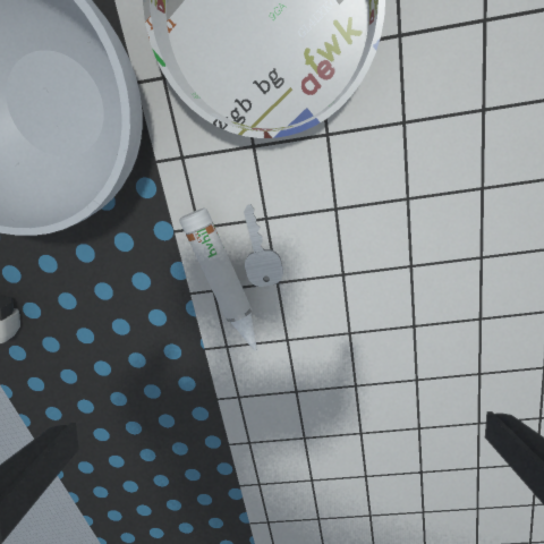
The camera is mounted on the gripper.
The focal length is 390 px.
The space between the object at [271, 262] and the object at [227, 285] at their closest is 0.5 cm.
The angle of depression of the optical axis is 69°.
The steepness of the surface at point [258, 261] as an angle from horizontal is 0°.
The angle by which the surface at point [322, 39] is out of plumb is 90°.
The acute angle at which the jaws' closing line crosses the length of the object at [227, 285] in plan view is 70°.
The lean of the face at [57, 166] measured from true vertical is 60°.
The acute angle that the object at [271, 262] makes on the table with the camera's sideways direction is 77°.
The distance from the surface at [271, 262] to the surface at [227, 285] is 2.9 cm.
